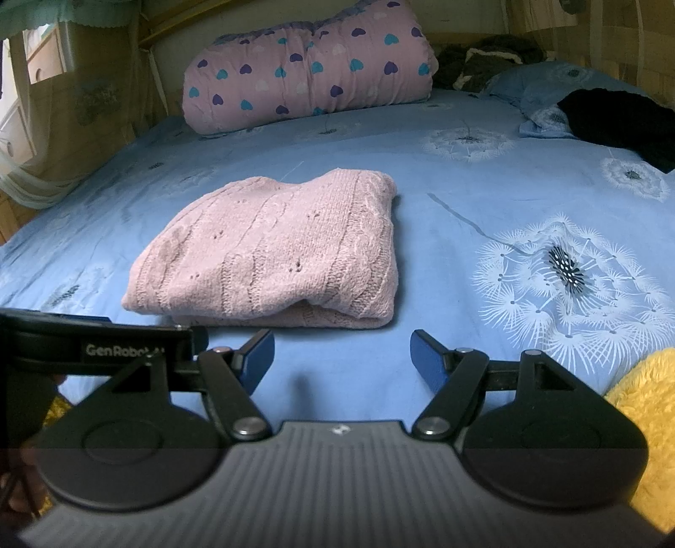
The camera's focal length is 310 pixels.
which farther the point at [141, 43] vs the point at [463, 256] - the point at [141, 43]
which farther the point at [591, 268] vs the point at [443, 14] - the point at [443, 14]
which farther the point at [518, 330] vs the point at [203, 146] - the point at [203, 146]
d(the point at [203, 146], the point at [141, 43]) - 0.999 m
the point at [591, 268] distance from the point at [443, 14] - 1.423 m
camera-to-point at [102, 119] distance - 0.994 m
